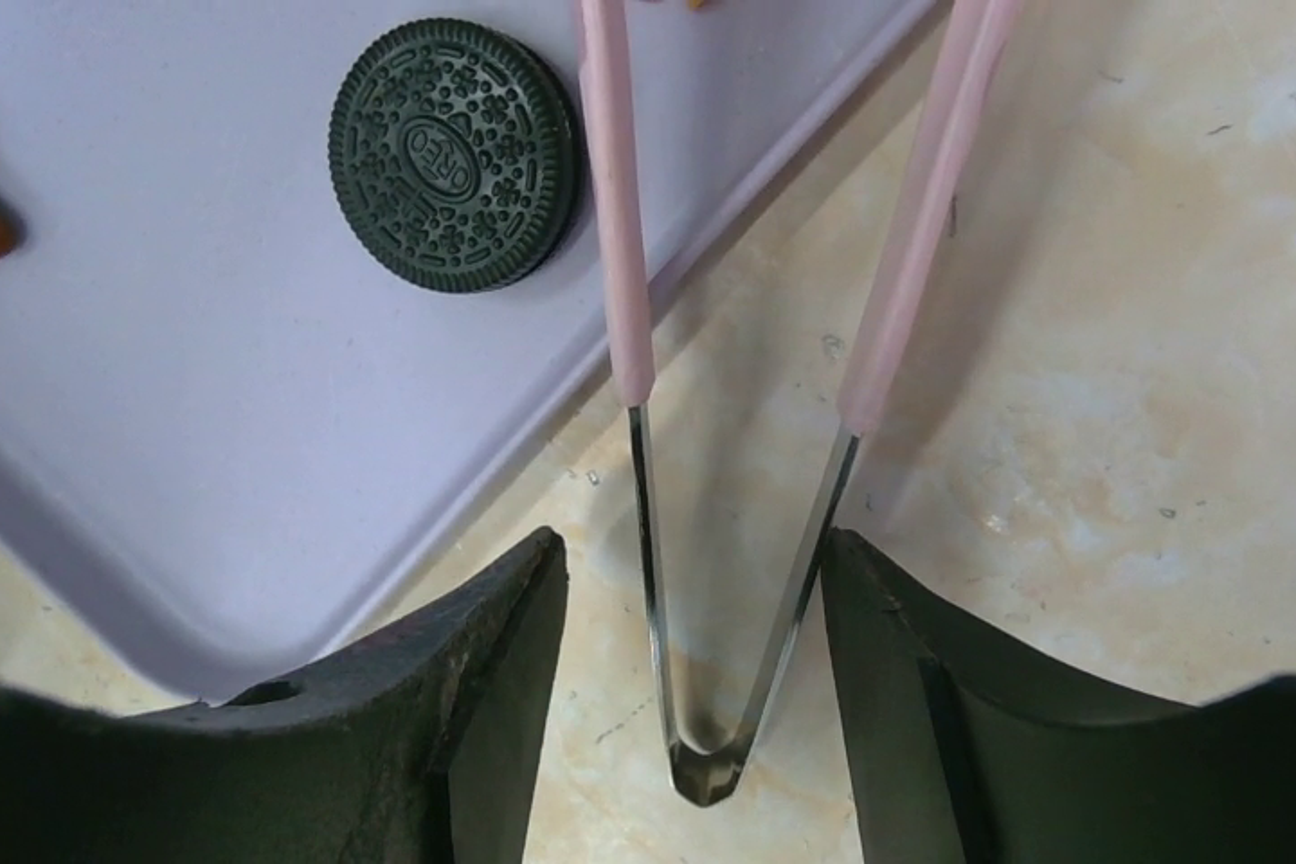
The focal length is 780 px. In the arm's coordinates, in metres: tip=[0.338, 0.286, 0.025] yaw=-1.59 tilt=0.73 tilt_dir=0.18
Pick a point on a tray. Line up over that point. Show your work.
Tray: pixel (225, 396)
Spot straight below the gripper: (706, 531)
Gap right in the picture ≈ -0.106 m
Gap up in the picture ≈ 0.025 m
Picture right, in the arm's axes = (cos(yaw), sin(yaw)) = (cos(-1.59), sin(-1.59)) = (-0.019, -1.000)
Picture up, in the arm's axes = (-sin(yaw), cos(yaw)) = (1.000, -0.019)
Move = gap right * picture right + gap up * picture up = -0.106 * (-0.019, -1.000) + 0.025 * (1.000, -0.019) = (0.027, 0.106) m
Target = tip + move = (0.338, 0.286) + (0.027, 0.106) = (0.365, 0.392) m
Length of the move = sqrt(0.027^2 + 0.106^2) = 0.109 m
Already lined up (within 0.02 m)? 0.109 >= 0.02, so no
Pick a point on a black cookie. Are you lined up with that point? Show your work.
Black cookie: pixel (454, 153)
Spot straight below the gripper: (706, 531)
Gap right in the picture ≈ -0.041 m
Gap up in the picture ≈ 0.071 m
Picture right, in the arm's axes = (cos(yaw), sin(yaw)) = (cos(-1.59), sin(-1.59)) = (-0.019, -1.000)
Picture up, in the arm's axes = (-sin(yaw), cos(yaw)) = (1.000, -0.019)
Move = gap right * picture right + gap up * picture up = -0.041 * (-0.019, -1.000) + 0.071 * (1.000, -0.019) = (0.072, 0.040) m
Target = tip + move = (0.338, 0.286) + (0.072, 0.040) = (0.410, 0.326) m
Length of the move = sqrt(0.072^2 + 0.040^2) = 0.082 m
Lined up (within 0.02 m)? 0.082 >= 0.02, so no
